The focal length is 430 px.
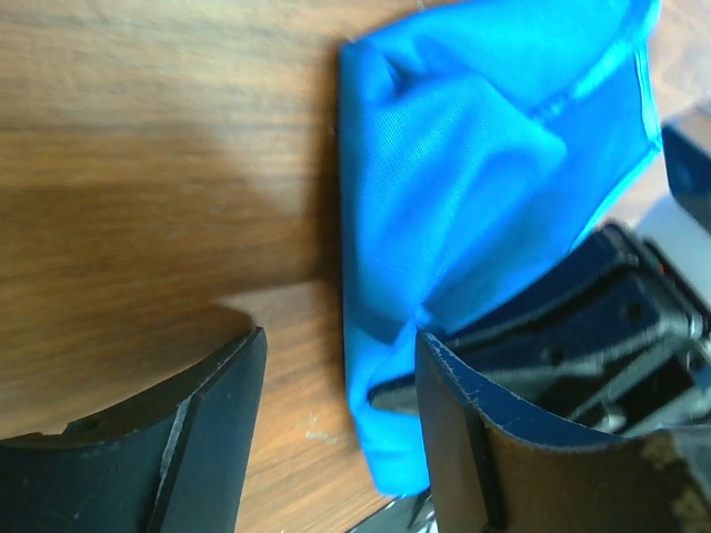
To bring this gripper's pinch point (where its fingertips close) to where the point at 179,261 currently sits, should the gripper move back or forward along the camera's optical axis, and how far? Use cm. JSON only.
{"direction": "back", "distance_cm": 2.8}

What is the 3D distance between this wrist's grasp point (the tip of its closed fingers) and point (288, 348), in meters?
0.032

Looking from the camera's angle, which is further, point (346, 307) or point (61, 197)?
point (346, 307)

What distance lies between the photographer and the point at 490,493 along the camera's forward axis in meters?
0.066

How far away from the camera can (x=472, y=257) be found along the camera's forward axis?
0.713 feet

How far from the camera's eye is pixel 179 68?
94 mm

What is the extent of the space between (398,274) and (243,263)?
56 millimetres

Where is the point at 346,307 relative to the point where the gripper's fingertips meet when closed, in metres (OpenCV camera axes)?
(0.002, -0.010, 0.017)

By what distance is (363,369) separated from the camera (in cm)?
18.4

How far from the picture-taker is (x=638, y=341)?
149mm

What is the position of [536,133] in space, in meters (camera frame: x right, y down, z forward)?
(0.071, -0.056, 0.177)

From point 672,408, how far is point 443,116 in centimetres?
13.6

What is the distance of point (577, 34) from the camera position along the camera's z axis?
6.64 inches

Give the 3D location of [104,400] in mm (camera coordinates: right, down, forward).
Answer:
(-78, 39, 129)

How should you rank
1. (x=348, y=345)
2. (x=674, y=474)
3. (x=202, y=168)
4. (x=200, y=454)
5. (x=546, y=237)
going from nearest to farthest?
(x=674, y=474) < (x=200, y=454) < (x=202, y=168) < (x=348, y=345) < (x=546, y=237)

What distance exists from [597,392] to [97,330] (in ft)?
0.563

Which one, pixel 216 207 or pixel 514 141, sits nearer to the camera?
pixel 216 207

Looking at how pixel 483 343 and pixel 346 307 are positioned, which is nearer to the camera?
pixel 346 307

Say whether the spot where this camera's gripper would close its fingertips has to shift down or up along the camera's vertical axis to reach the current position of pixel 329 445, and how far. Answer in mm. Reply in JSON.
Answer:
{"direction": "down", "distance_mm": 74}

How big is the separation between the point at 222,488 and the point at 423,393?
60 mm

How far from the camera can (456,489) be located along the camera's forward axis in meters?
0.088

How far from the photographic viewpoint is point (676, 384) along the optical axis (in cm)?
15.6

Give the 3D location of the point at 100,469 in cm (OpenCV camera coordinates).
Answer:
(-3.3, 2.5, 5.4)

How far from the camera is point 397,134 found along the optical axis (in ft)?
0.426

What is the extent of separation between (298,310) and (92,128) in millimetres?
91

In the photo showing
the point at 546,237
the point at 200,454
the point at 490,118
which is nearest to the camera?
the point at 200,454
